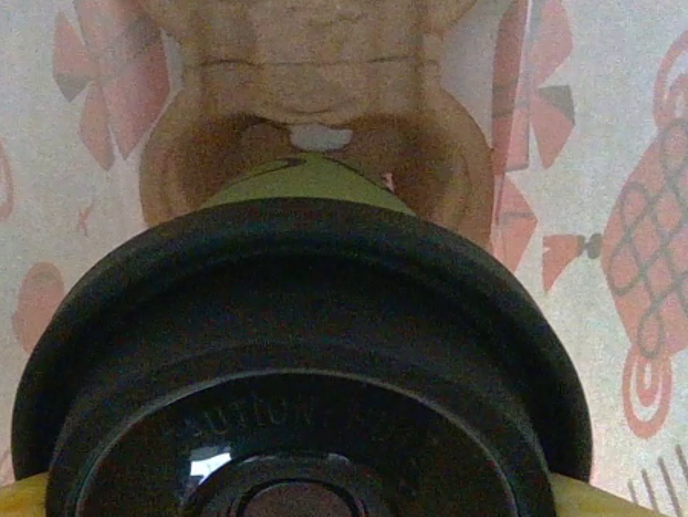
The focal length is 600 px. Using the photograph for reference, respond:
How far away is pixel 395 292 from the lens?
0.256ft

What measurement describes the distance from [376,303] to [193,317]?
22 millimetres

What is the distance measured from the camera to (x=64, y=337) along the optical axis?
0.078m

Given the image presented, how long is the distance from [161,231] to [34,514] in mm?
41

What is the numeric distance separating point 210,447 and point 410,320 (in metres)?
0.029

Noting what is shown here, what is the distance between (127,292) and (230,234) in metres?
0.016

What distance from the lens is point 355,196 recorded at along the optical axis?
0.391 ft

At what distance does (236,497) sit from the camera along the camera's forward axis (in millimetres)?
71

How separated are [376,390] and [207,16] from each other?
128mm

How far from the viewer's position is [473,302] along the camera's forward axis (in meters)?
0.082

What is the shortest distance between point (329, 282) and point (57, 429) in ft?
0.153

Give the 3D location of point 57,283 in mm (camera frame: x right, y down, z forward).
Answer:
(-65, 6, 132)

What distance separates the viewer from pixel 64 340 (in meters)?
0.078

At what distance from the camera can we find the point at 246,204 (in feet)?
0.260

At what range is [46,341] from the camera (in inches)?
3.08

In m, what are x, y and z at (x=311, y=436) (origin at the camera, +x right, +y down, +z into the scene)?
(-0.004, 0.021, 0.070)

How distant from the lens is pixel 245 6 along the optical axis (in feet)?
0.529

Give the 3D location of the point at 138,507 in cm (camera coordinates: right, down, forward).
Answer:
(-2.5, 3.1, 7.1)
